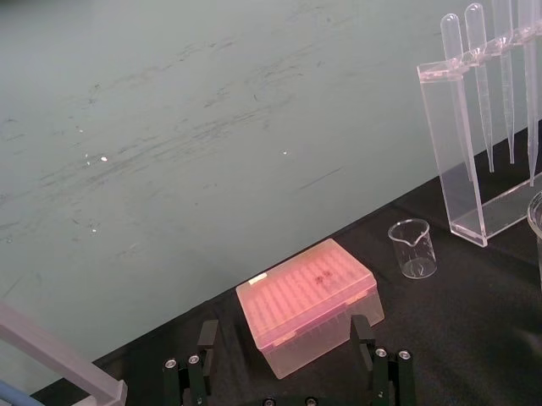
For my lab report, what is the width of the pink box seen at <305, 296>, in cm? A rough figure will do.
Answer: 12
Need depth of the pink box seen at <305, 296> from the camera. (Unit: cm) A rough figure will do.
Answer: 31
